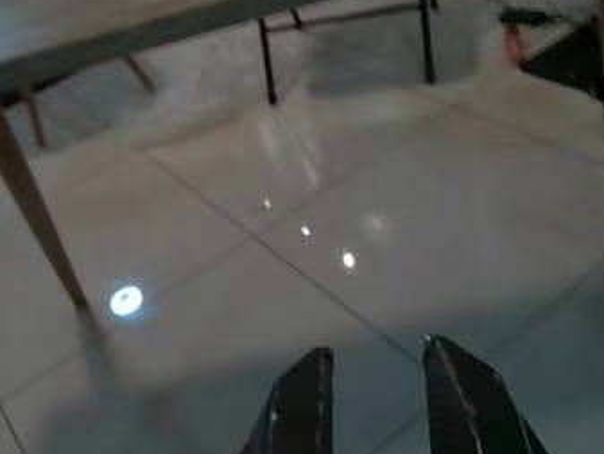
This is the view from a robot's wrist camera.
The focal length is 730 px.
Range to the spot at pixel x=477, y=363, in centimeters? 9.4 cm
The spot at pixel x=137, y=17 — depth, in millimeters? 458 mm
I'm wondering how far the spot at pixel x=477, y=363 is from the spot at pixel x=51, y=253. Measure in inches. 48.9 in
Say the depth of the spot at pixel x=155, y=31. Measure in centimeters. 45.5 cm
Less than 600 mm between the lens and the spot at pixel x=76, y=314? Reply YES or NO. NO
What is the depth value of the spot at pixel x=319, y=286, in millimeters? 1222 mm
